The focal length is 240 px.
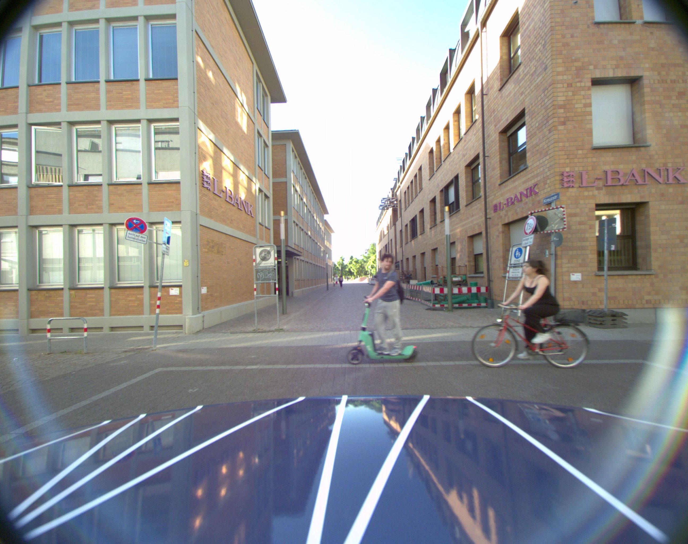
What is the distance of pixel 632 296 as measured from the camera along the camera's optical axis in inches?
278

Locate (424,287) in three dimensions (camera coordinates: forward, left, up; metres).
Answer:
(14.31, -4.69, -0.73)

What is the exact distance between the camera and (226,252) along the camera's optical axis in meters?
9.71

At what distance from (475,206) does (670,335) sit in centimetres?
774

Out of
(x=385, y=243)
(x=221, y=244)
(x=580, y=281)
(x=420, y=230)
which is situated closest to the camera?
(x=580, y=281)

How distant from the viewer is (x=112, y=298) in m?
7.47

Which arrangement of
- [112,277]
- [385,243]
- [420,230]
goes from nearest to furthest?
1. [112,277]
2. [420,230]
3. [385,243]

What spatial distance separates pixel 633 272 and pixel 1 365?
16679 millimetres

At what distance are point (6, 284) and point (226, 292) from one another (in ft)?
20.7

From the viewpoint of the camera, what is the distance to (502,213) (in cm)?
977

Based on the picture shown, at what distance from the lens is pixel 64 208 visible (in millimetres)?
7456

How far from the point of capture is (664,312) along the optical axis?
7.04 meters

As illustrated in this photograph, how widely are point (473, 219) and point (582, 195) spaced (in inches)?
197

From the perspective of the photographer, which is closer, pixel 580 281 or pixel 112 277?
pixel 580 281

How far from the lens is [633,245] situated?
24.3 ft

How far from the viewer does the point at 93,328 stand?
24.3ft

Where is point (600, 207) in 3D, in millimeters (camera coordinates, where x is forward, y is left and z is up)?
(7090, -7481, 1964)

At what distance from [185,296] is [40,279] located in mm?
4800

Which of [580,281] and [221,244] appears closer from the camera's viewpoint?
[580,281]

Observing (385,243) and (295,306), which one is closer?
(295,306)

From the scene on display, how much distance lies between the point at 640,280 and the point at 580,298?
5.77 feet

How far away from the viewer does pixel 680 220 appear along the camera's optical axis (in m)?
7.05

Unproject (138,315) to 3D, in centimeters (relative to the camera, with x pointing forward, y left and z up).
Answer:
(742, 634, -126)
